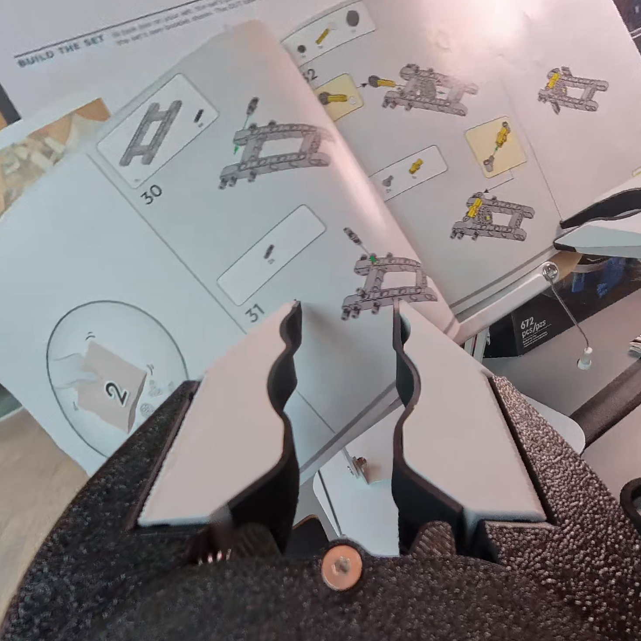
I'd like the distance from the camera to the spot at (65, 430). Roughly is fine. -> 20 cm
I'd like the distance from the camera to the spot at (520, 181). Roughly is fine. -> 22 cm
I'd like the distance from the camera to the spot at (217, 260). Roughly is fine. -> 19 cm
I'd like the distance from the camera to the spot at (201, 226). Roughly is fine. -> 19 cm
